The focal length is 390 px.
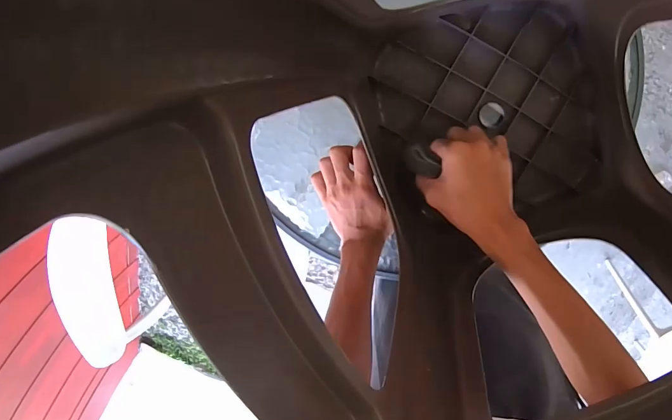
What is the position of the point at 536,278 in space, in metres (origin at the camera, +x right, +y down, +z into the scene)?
(0.188, 0.065, 0.331)

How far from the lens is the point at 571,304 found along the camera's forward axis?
0.32 meters

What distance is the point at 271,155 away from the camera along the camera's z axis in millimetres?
526

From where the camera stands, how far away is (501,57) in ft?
1.37

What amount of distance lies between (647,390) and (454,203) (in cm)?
25.4

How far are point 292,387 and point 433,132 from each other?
0.37 meters

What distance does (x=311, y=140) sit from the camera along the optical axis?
500mm

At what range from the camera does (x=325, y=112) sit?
19.17 inches

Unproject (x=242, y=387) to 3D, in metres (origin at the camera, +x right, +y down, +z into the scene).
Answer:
(-0.048, 0.080, 0.166)

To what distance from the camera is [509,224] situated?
35.5 centimetres

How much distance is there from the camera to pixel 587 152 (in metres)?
0.43

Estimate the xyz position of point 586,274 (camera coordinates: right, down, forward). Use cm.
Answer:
(94.3, 24.4, 125.4)

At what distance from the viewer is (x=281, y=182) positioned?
1.761 feet

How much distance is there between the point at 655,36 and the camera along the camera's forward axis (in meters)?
0.89
